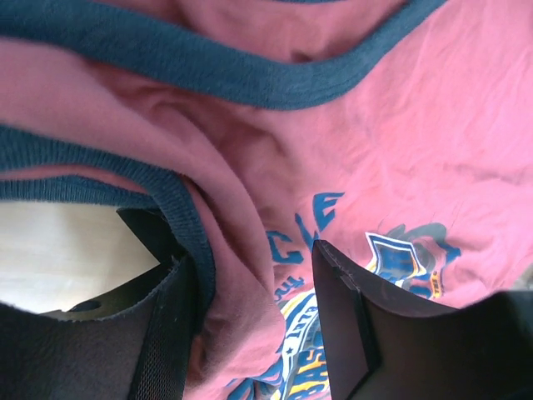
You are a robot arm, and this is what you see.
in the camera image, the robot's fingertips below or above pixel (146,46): below
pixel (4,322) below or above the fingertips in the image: below
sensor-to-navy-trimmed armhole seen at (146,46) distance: 0.09 m
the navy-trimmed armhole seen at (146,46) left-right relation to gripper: left
